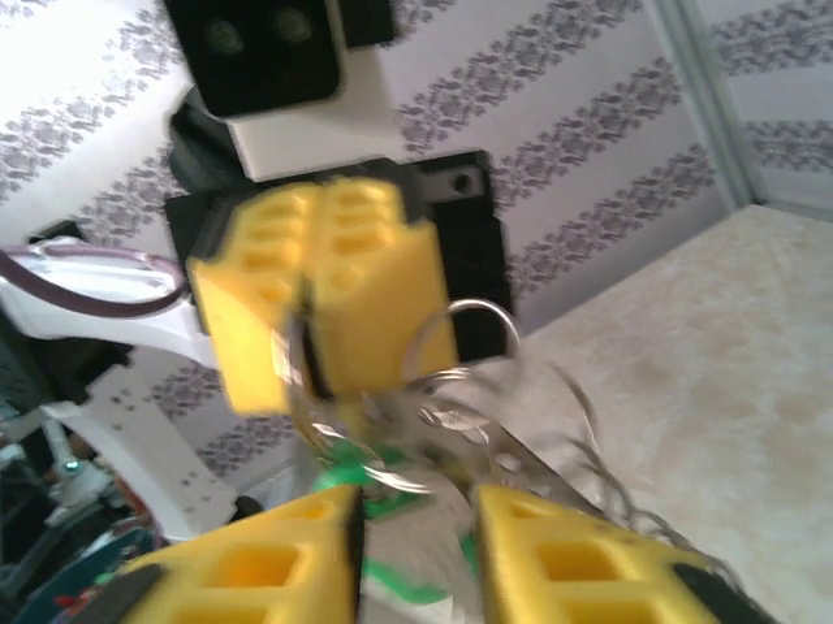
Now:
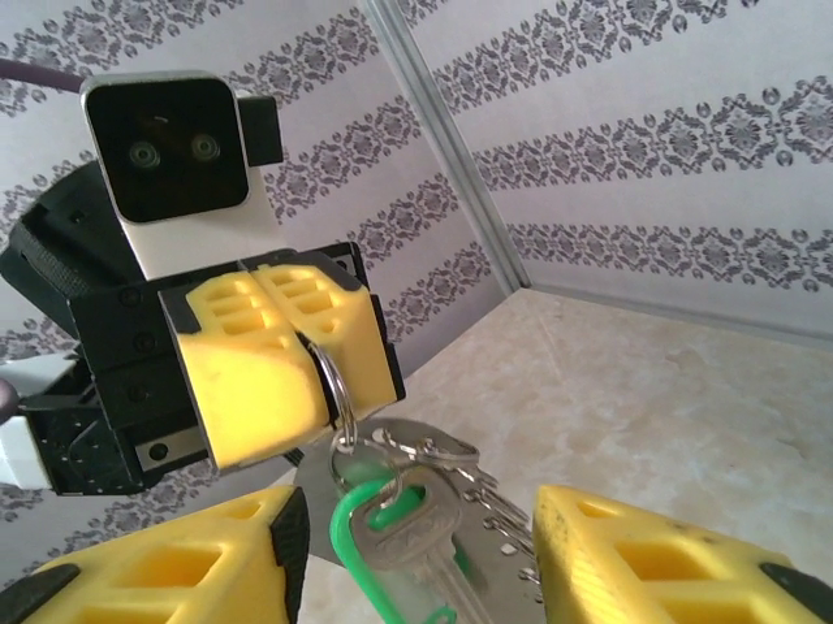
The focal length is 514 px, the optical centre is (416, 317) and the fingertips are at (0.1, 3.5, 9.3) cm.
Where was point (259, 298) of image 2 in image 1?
[306, 224]
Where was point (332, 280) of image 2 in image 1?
[403, 207]
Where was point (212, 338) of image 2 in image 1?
[224, 272]
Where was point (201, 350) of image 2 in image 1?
[206, 285]
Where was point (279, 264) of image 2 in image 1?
[362, 178]
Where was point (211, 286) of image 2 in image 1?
[270, 201]
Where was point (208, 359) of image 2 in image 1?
[212, 298]
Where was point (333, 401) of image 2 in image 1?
[320, 376]
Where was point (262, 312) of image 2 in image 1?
[294, 245]
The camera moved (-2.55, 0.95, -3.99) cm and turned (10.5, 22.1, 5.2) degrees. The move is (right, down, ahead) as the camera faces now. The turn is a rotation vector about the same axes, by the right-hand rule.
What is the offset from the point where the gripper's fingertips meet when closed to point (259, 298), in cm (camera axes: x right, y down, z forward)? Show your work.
Match in image 1: (306, 224)
Lens distortion: small
Corrected for the turn = (306, 224) rotated by (-10.5, -22.1, -5.2) degrees = (65, 334)
Shift in x = 65 - 259 = -194 px
Pixels from centre = 65 - 416 = -351 px
Depth = (focal length × move right - pixels from centre × move ahead) / shift = (514 × (-2.55) - (-351) × (-3.99)) / (-194) = (-1310.7 - 1400.49) / (-194) = -2711.19 / (-194) = 14.0 cm
Right of the camera = (x - centre x) × depth / focal length = (259 - 416) × 14.0 / 514 = -4.3 cm
Down from the camera = (y - centre y) × depth / focal length = (298 - 317) × 14.0 / 514 = -0.5 cm
Offset = (right, down, depth) - fingertips = (-4.3, -0.5, 14.0) - (0.1, 3.5, 9.3) = (-4.4, -4.0, 4.7) cm
If I closed now, would that point be between the fingertips? no
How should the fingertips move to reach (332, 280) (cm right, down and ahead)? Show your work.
Match in image 1: (403, 207)
Lens distortion: small
Corrected for the turn = (403, 207) rotated by (-10.5, -22.1, -5.2) degrees = (188, 310)
Shift in x = 188 - 332 = -144 px
Pixels from centre = 188 - 416 = -228 px
Depth = (focal length × move right - pixels from centre × move ahead) / shift = (514 × (-2.55) - (-228) × (-3.99)) / (-144) = (-1310.7 - 909.72) / (-144) = -2220.42 / (-144) = 15.4 cm
Right of the camera = (x - centre x) × depth / focal length = (332 - 416) × 15.4 / 514 = -2.5 cm
Down from the camera = (y - centre y) × depth / focal length = (280 - 317) × 15.4 / 514 = -1.1 cm
Offset = (right, down, depth) - fingertips = (-2.5, -1.1, 15.4) - (0.1, 3.5, 9.3) = (-2.6, -4.6, 6.1) cm
If I closed now, would that point be between the fingertips? no
